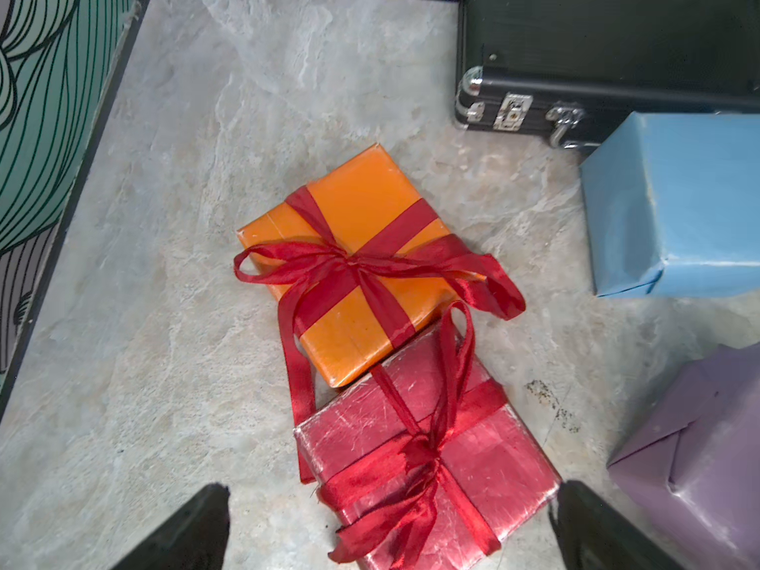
Q: Based on the wrist camera image, which vertical direction must the end effector shift to point directly at the orange box at (360, 206)? up
By how much, and which way, is the orange box at (360, 206) off to the side of the gripper, in mm? left: 24 millimetres
Along the tool's pointing axis, how far past the tip is the red box at (484, 464), in mm? 89 millimetres
Which way should the end effector shift to line up with the red box at (484, 464), left or right? right
